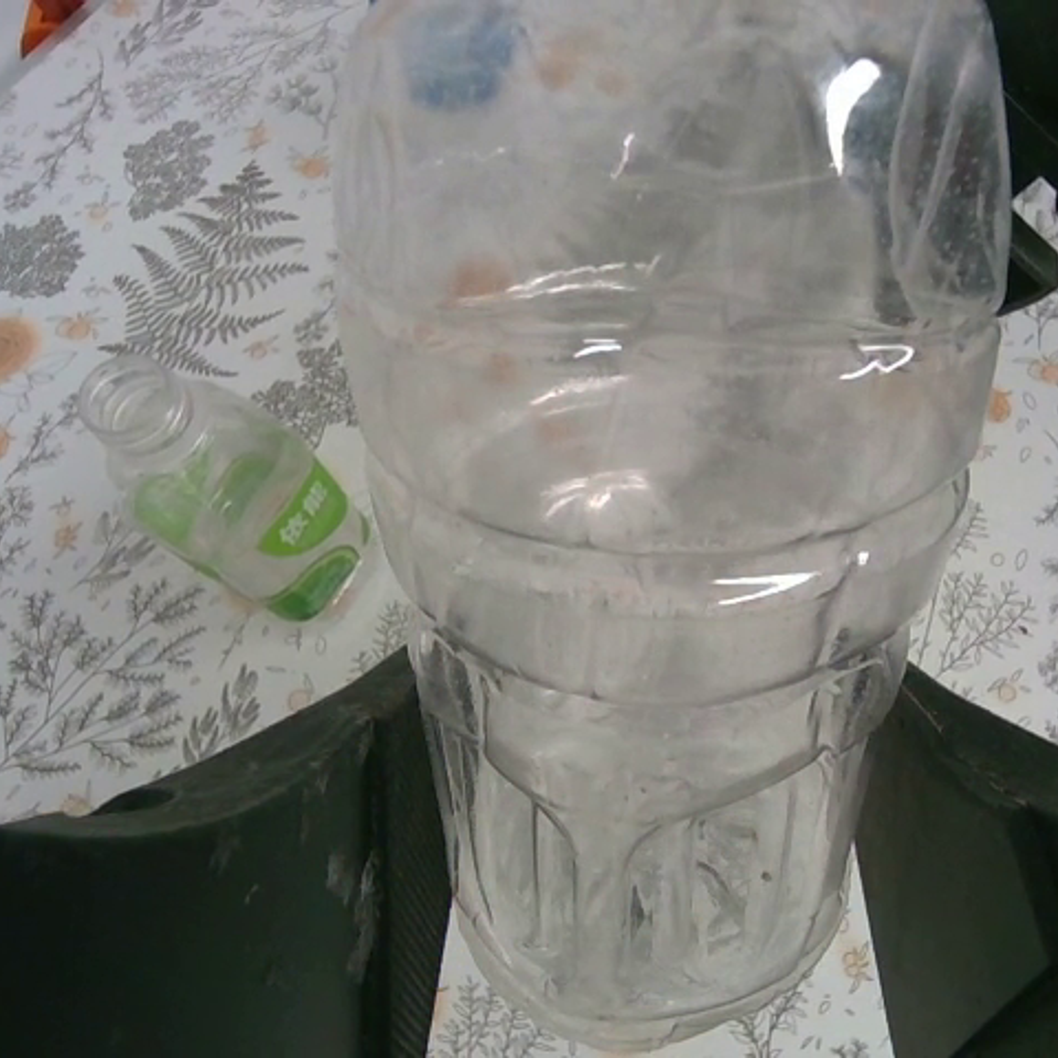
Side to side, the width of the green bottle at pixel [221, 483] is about 6 cm.
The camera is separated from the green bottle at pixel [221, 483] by 28 cm.
